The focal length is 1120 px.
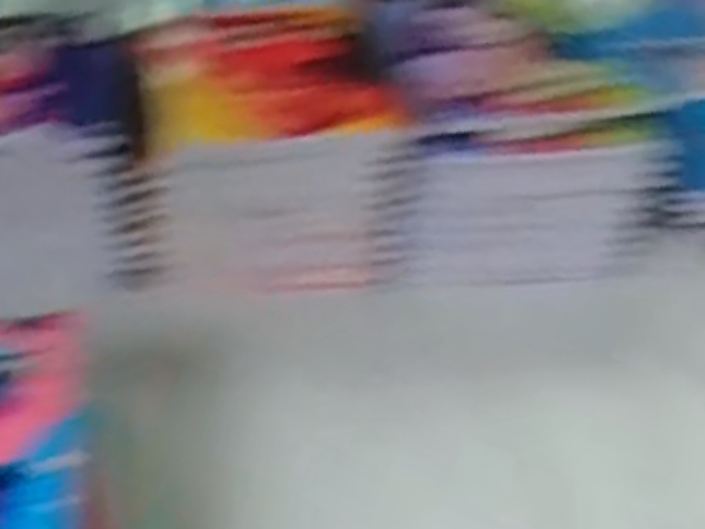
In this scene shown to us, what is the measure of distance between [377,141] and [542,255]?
5.17 inches

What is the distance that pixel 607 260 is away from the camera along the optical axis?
0.735m

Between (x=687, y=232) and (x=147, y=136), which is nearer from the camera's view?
(x=147, y=136)

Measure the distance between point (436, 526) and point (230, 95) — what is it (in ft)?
1.036

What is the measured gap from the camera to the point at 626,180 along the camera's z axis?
713 millimetres

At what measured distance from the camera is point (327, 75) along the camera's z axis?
759 mm

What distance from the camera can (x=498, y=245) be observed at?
28.70 inches

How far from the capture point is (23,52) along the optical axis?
30.27 inches

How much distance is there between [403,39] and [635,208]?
0.204m

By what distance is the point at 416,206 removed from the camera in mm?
720

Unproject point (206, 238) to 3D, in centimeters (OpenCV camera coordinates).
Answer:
(-9.4, -1.7, 72.4)

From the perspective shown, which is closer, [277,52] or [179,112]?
[179,112]

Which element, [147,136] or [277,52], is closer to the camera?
[147,136]

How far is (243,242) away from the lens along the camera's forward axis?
2.389 ft

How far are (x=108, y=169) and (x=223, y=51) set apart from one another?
14.4 centimetres

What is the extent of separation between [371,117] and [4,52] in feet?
0.878

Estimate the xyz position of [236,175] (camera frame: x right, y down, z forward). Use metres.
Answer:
(-0.072, -0.056, 0.701)

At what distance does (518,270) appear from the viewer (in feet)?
2.413

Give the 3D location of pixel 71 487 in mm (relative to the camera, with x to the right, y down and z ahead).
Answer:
(-124, 98, 489)

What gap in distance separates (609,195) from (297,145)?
199 mm

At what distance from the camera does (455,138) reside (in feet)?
2.298
